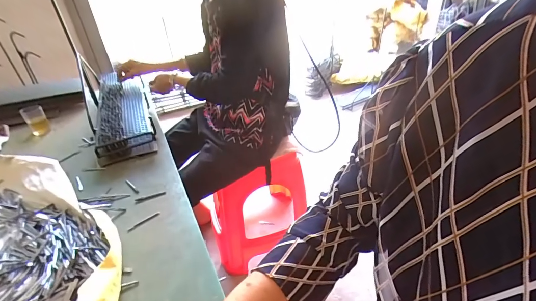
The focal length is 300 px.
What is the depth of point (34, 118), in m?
0.979
